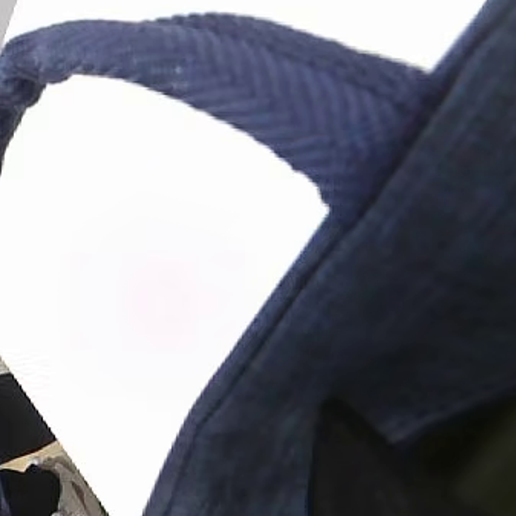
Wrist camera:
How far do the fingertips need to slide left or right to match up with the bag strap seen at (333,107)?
0.023 m to the right
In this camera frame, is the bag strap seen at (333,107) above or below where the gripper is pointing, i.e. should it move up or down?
up
